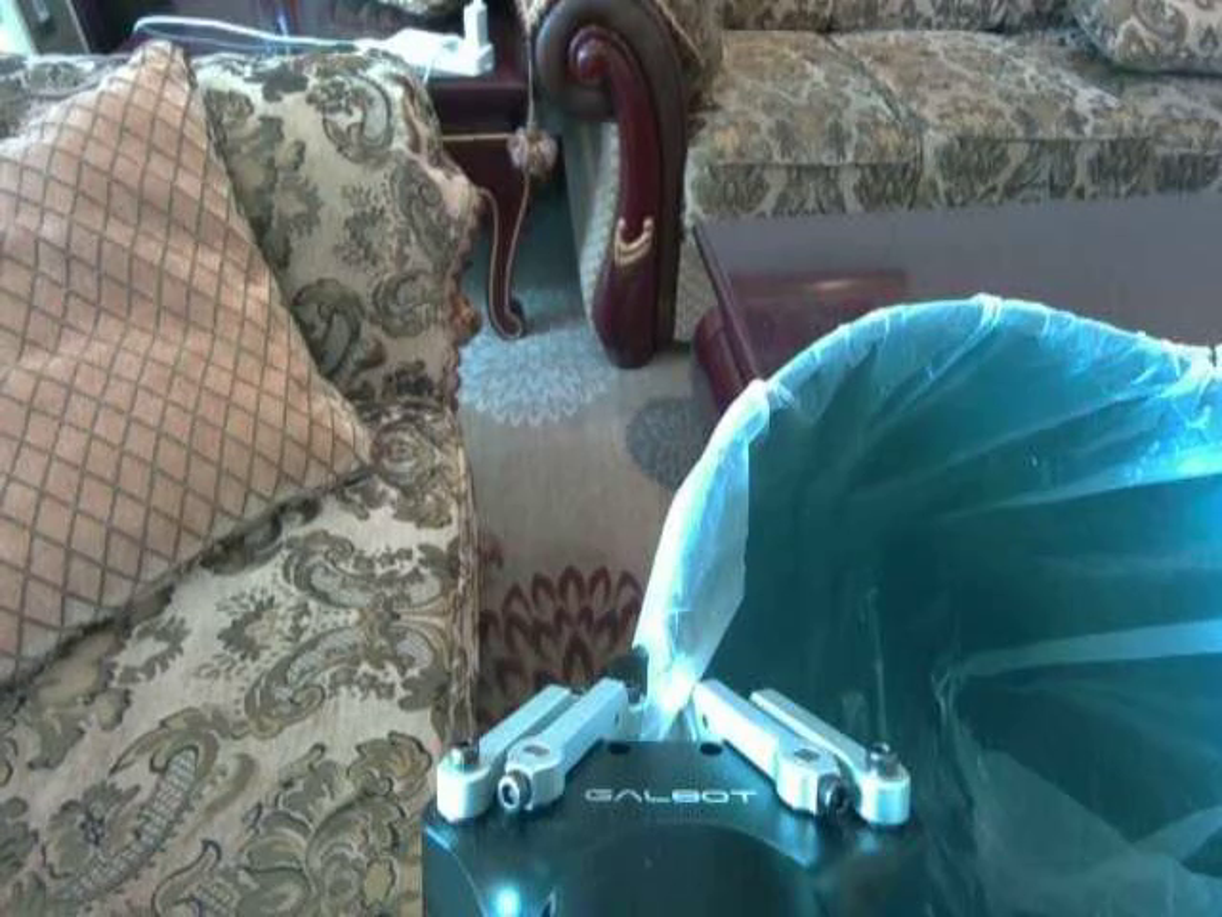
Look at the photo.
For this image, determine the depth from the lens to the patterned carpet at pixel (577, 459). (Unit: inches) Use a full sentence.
Judging by eye, the patterned carpet at pixel (577, 459) is 52.0 inches from the camera.
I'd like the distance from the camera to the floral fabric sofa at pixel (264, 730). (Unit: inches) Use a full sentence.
Relative to the camera, the floral fabric sofa at pixel (264, 730) sits at a depth of 20.0 inches.
